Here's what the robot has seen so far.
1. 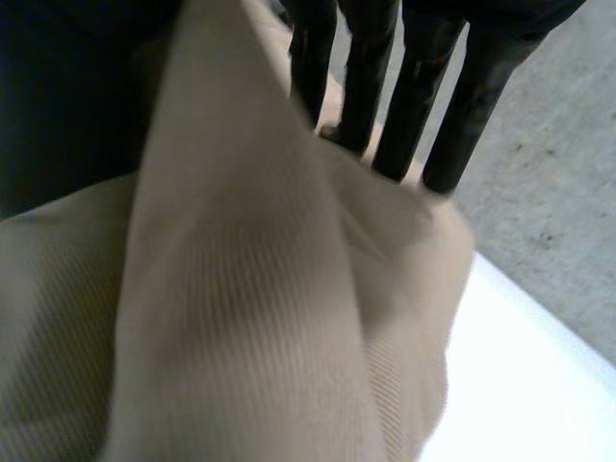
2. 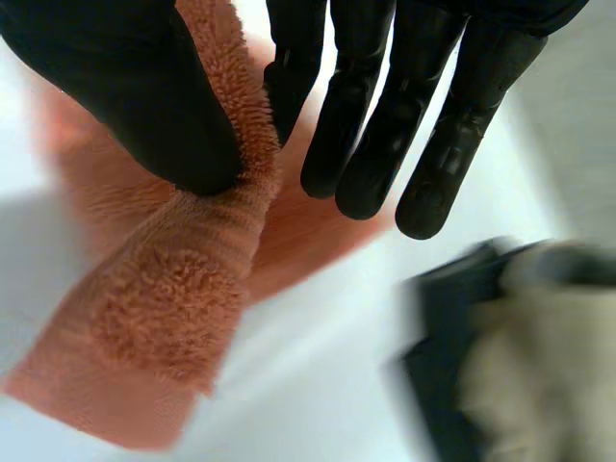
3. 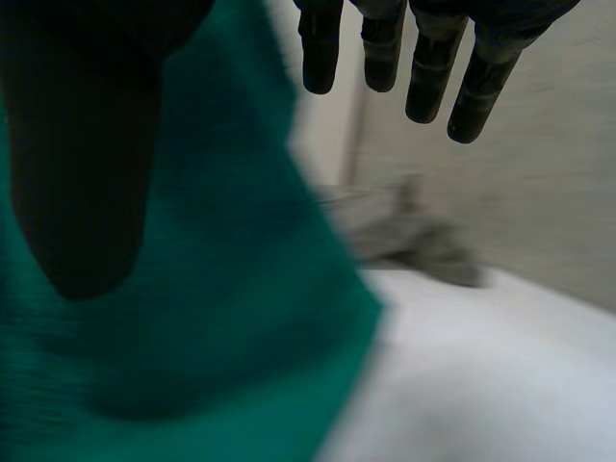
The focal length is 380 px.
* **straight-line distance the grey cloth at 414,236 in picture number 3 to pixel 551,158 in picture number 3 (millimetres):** 248
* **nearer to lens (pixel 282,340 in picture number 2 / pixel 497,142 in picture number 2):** pixel 282,340 in picture number 2
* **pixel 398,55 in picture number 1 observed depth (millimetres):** 633
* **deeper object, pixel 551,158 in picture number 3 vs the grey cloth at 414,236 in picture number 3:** pixel 551,158 in picture number 3
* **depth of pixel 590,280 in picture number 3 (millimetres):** 473
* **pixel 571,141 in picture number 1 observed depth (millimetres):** 505
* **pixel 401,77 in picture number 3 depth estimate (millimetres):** 758
